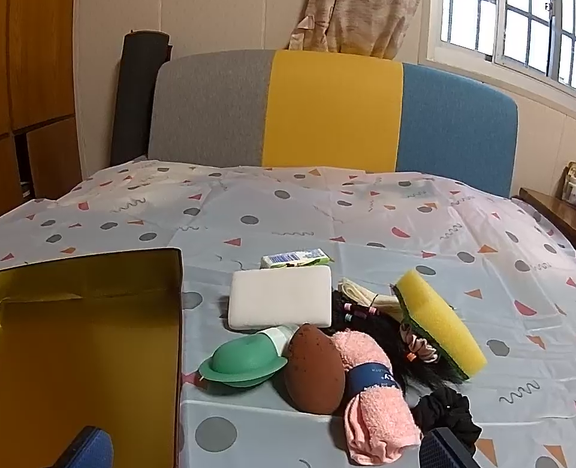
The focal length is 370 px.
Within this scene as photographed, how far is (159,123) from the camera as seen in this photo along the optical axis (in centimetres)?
110.2

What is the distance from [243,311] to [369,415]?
157 millimetres

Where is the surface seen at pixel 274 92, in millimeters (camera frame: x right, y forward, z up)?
(-33, 1032, 421)

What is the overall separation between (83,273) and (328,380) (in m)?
0.295

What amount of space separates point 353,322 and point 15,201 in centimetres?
129.1

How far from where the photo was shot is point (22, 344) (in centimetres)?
30.0

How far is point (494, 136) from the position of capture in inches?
38.00

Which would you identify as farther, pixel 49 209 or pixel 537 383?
pixel 49 209

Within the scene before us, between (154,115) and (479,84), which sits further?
(154,115)

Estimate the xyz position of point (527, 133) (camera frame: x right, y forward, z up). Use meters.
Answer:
(0.917, 1.188, 0.449)

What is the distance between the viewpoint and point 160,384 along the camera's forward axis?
0.899ft

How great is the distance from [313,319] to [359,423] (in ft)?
0.362

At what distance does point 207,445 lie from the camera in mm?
223

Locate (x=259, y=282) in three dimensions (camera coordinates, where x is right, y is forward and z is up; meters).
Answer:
(-0.027, 0.348, -0.046)

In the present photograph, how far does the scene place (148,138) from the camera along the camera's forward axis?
119.9cm

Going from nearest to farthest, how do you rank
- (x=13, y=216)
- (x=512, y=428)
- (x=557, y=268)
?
1. (x=512, y=428)
2. (x=557, y=268)
3. (x=13, y=216)

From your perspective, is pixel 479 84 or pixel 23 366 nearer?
pixel 23 366

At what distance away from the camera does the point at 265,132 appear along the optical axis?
3.465 ft

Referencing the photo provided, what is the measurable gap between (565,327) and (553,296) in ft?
0.244

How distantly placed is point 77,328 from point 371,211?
562mm

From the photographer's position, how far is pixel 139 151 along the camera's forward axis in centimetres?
120.0

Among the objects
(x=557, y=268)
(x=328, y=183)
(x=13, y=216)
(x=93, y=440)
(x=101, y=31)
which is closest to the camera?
(x=93, y=440)

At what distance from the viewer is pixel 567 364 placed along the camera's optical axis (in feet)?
1.104
